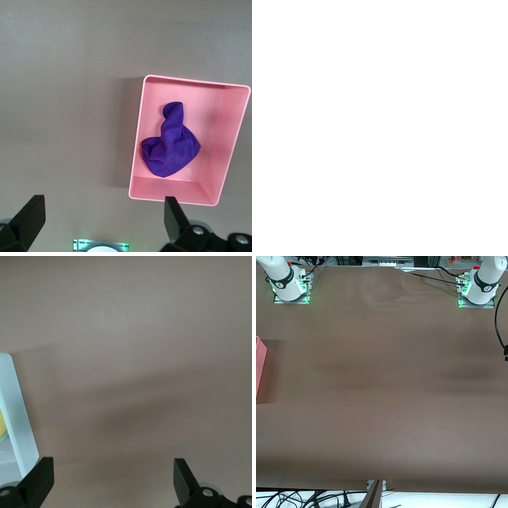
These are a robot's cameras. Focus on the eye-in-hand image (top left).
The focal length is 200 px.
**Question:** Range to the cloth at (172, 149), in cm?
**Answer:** 56.3

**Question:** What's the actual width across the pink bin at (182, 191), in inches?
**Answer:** 10.0

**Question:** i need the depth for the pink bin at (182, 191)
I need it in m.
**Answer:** 0.588

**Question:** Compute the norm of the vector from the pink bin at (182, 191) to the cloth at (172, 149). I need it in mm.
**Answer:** 134

